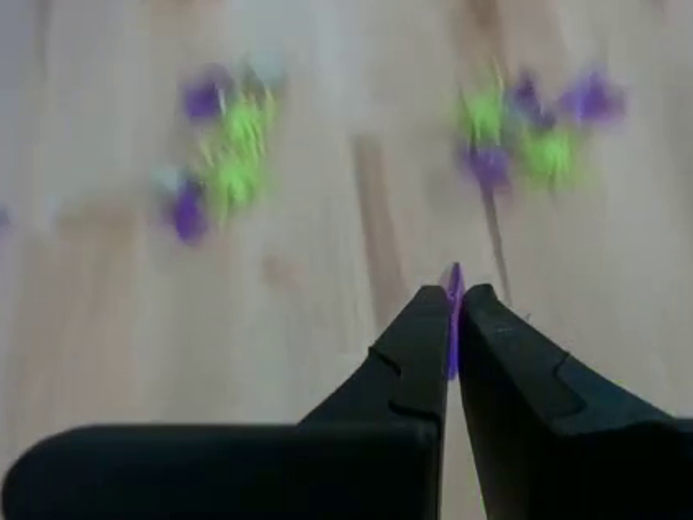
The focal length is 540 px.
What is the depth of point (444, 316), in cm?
8.9
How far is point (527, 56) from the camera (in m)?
0.204
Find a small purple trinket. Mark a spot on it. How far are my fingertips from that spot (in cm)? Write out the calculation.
Where the fingertips would meet: pixel (463, 317), depth: about 10.9 cm
Small purple trinket: pixel (207, 93), depth: about 21.5 cm
Ahead = object depth - fingertip depth = 21.5 - 10.9 = 10.6 cm
Right of the fingertips: about -9.3 cm
Down from the fingertips: about -7.2 cm
Distance = sqrt(ahead^2 + right^2 + down^2) = sqrt(10.6^2 + (-9.3)^2 + (-7.2)^2) = 15.8 cm
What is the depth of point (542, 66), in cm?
20.1
